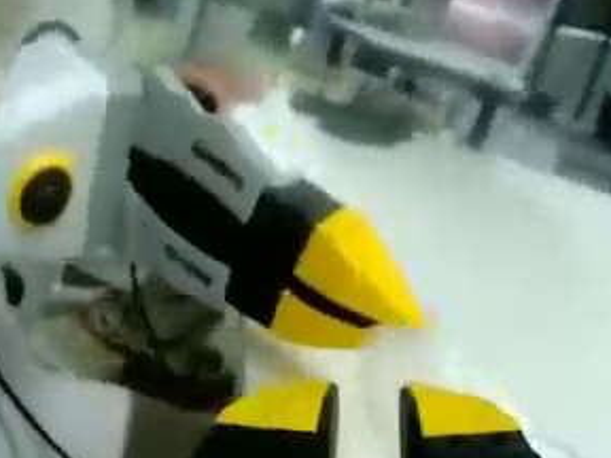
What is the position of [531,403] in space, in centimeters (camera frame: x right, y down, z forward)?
(11.3, 9.4, 19.9)

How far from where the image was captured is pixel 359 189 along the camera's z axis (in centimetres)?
40.4

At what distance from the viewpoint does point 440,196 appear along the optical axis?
45.9cm

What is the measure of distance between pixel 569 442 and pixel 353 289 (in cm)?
15.9

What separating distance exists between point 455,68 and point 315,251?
0.580 metres

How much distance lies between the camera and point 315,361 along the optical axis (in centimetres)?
19.9

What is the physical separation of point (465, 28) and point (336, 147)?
18.33 inches

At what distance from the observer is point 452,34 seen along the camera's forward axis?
0.791 m

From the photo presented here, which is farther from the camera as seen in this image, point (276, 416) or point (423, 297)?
point (423, 297)

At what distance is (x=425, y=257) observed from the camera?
0.320 metres

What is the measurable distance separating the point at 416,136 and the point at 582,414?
0.562 metres

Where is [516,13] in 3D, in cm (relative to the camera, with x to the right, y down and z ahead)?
(34.2, -34.9, 61.6)

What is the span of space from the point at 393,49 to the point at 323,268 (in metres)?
0.555

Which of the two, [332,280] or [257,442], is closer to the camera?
[257,442]

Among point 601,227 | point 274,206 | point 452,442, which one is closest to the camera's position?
point 452,442

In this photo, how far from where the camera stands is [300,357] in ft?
0.650

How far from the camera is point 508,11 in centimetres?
63.8

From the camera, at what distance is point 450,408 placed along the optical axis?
3.69 inches

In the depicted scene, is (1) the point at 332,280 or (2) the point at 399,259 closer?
(1) the point at 332,280

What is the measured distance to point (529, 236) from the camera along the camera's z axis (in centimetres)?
42.7

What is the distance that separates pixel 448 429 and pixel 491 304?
0.219m

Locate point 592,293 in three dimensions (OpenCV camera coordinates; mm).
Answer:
(253, 65, 341)

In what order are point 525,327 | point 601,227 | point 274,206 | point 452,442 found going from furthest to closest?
point 601,227 → point 525,327 → point 274,206 → point 452,442
